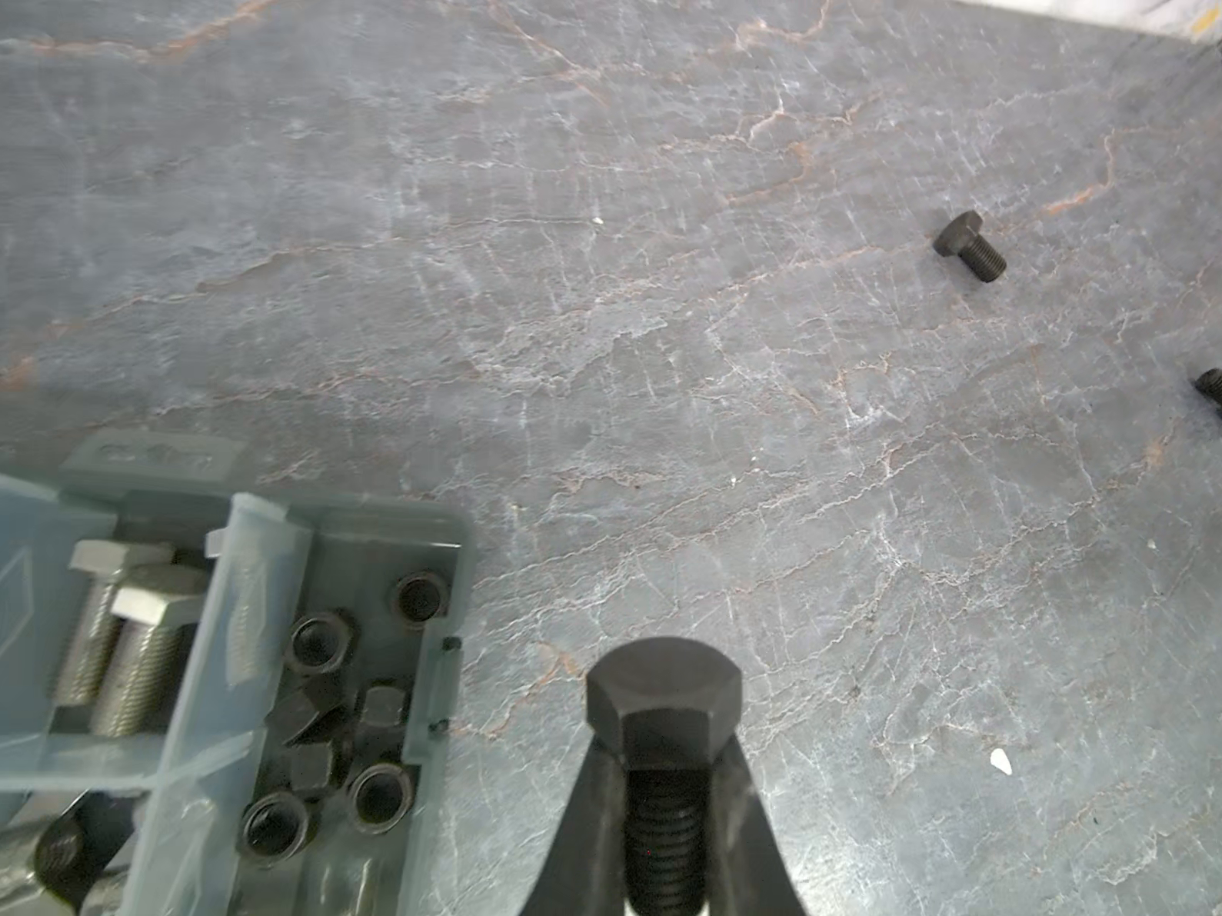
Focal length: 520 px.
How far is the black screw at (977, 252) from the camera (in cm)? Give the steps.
True size ≈ 4.4 cm
Endpoints: (949, 224), (1000, 275)
Size in pixels = √((1000 - 949)² + (275 - 224)²) = 72 px
Distance from the camera = focal length × true size / size in pixels = 520 × 4.4 / 72 = 31.8 cm
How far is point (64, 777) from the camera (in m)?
0.130
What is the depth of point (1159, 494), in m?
0.316
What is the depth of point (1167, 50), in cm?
45.1
